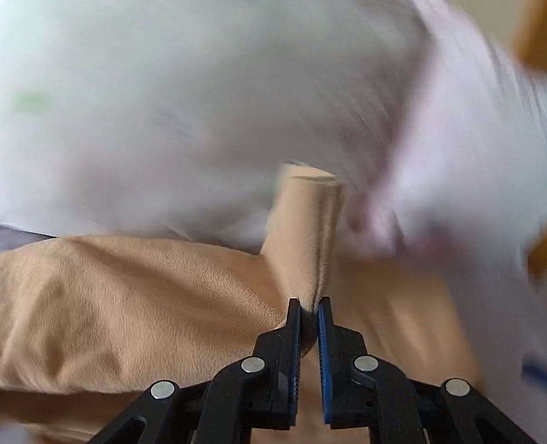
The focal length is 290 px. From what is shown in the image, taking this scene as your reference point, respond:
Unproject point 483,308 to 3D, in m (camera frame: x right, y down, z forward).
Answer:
(0.295, 0.122, 0.326)

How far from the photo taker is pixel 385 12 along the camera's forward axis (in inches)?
8.43

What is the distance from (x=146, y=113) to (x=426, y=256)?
0.397m

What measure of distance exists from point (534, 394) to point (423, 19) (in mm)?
475

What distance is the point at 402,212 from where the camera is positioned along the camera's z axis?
34.2 cm

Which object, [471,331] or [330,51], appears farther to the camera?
[471,331]

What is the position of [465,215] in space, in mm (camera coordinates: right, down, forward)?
(254, -12, 332)

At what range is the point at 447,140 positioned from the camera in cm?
29.7

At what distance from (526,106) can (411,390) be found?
427 millimetres

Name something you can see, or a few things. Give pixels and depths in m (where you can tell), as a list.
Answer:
- pale pillow (168,66): 0.178 m
- tan sleeve (311,234)
- tan shirt (120,304)

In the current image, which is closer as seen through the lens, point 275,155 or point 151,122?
point 151,122

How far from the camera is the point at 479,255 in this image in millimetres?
412

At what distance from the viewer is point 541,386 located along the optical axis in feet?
0.713

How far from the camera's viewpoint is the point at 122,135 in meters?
0.189

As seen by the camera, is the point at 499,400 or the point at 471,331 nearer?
the point at 499,400

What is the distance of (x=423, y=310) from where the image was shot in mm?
283

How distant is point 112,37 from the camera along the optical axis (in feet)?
0.520

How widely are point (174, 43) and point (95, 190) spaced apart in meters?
0.125
